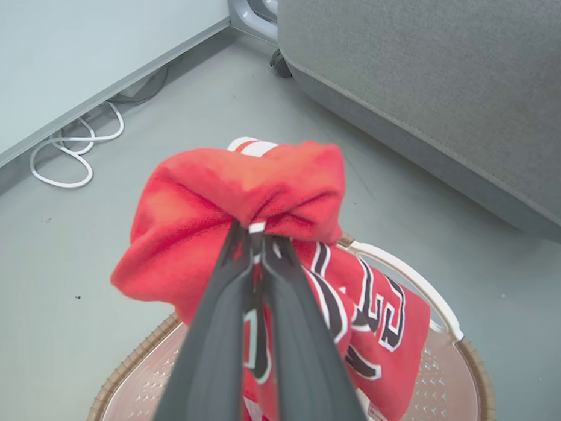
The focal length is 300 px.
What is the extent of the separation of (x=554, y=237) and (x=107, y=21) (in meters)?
0.73

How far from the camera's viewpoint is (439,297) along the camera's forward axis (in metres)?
0.25

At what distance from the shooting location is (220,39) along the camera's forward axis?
731 mm

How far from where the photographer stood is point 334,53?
0.41 meters

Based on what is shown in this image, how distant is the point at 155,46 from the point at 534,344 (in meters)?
0.78

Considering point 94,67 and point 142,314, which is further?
point 94,67

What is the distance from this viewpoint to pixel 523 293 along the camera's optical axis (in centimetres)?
41.6

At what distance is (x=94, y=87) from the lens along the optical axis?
20.09 inches

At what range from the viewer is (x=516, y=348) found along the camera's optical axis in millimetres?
381

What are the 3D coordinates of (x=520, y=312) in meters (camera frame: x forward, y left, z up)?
(0.404, -0.323, -0.137)

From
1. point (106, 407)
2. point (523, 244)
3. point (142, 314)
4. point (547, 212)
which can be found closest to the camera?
point (106, 407)

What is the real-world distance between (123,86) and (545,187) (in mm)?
677

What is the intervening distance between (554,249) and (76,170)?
81.3cm

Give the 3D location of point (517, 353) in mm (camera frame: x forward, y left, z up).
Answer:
(379, -299, -180)

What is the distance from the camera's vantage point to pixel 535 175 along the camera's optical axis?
31.9 cm

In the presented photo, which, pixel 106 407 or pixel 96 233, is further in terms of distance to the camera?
pixel 96 233

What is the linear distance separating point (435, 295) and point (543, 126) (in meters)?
0.20

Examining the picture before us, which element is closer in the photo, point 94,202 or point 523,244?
point 523,244

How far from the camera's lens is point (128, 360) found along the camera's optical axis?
0.788ft

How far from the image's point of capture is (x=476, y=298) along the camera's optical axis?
0.41 metres

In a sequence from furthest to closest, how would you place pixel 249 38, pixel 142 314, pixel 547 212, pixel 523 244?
pixel 249 38
pixel 523 244
pixel 142 314
pixel 547 212

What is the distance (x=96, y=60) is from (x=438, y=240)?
25.44 inches

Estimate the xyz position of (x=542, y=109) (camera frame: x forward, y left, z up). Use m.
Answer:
(0.277, -0.248, 0.096)
